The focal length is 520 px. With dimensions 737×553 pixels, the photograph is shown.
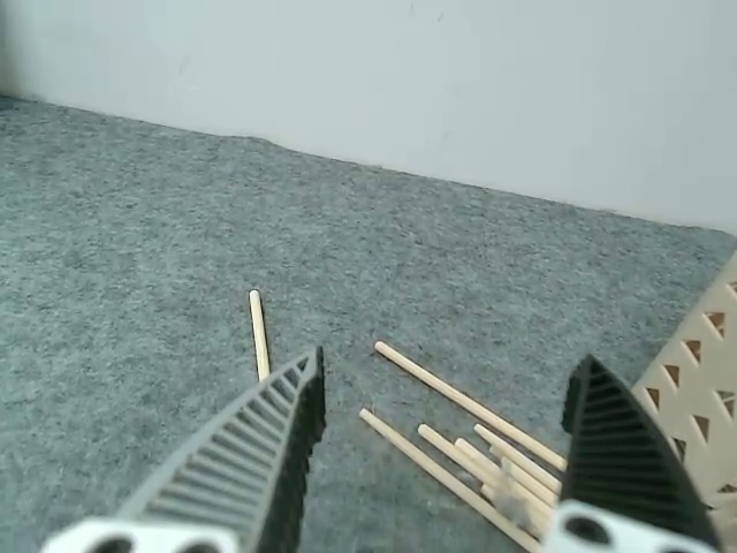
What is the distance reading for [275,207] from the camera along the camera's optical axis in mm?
379

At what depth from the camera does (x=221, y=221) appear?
354mm

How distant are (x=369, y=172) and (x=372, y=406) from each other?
24.3cm

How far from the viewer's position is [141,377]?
0.812 ft

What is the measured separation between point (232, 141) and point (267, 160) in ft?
0.132

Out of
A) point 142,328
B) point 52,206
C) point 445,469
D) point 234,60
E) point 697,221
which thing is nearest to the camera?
point 445,469

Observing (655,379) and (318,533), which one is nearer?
(318,533)

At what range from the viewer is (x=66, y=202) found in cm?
34.1

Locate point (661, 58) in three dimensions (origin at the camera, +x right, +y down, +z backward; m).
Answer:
(0.224, -0.166, -0.396)

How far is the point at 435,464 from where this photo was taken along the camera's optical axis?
23.7cm

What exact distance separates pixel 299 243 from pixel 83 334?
14.2 cm

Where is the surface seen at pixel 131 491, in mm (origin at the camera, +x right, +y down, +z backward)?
(-93, 85, -206)

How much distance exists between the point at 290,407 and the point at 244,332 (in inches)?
7.26

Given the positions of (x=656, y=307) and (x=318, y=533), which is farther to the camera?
(x=656, y=307)

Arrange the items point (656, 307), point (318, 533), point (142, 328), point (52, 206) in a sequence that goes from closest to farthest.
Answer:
point (318, 533) → point (142, 328) → point (52, 206) → point (656, 307)

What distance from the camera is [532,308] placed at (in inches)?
13.57

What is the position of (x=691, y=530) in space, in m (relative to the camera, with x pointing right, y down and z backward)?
(0.048, 0.037, -0.076)

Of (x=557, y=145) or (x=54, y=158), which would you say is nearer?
(x=54, y=158)

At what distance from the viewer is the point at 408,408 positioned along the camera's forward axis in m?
0.262

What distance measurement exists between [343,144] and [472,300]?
19.4cm

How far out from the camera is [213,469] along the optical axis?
3.41 inches

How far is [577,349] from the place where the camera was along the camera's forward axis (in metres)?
0.321

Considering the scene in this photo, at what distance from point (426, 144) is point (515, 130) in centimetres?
7.4
